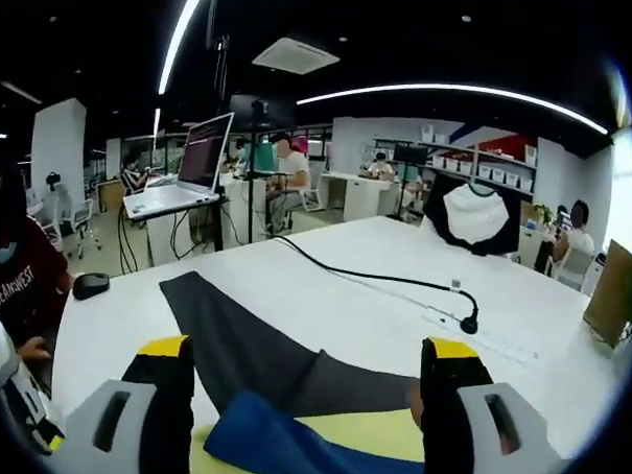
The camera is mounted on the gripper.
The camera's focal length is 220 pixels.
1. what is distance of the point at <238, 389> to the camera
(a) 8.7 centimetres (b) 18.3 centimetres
b
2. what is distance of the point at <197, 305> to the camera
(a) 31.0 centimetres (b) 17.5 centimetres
a
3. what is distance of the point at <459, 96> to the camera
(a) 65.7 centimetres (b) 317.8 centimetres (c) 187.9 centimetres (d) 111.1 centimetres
b
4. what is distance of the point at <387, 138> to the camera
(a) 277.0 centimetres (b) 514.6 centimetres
b
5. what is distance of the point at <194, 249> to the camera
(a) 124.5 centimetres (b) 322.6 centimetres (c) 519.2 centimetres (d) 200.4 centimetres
d
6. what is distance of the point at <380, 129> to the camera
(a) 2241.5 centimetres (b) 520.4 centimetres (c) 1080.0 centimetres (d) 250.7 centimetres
b
